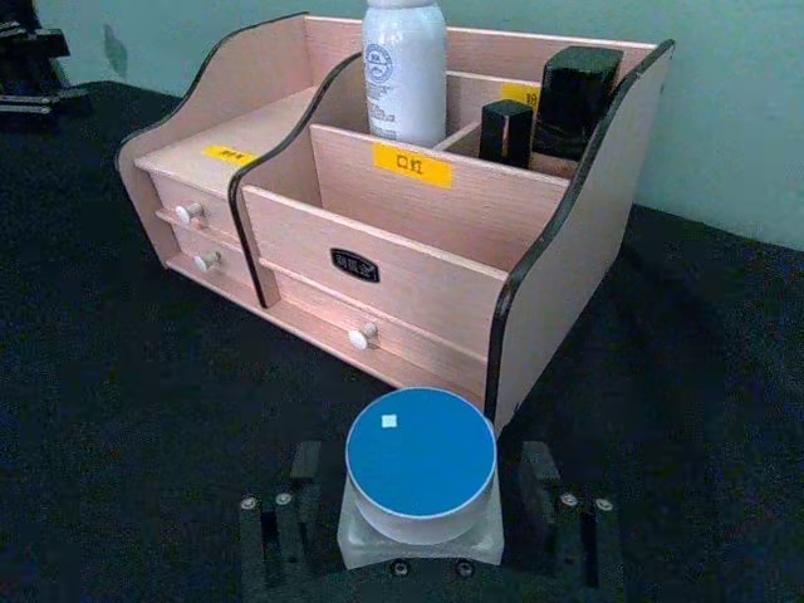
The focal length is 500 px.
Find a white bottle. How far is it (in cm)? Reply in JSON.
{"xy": [403, 30], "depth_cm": 23.9}
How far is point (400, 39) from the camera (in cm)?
24.0
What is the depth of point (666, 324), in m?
0.290
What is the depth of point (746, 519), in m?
0.204
